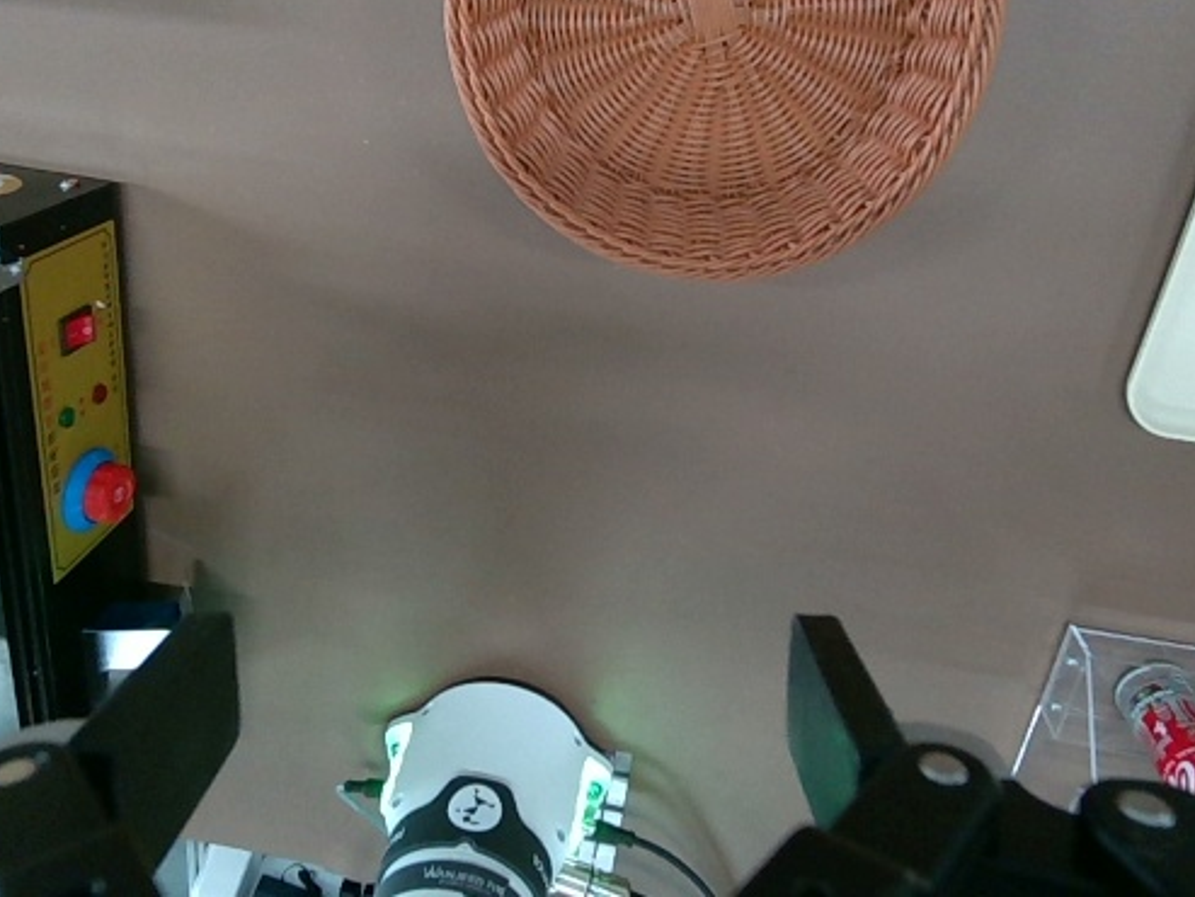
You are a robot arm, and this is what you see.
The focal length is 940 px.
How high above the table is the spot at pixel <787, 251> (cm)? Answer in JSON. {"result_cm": 5.6}
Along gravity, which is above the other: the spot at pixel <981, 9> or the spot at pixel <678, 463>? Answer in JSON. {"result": "spot at pixel <981, 9>"}
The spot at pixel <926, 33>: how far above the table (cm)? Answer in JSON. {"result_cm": 2.5}
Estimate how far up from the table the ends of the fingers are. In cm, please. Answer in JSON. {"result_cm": 44.9}
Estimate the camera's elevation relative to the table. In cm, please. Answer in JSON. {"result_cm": 57.8}
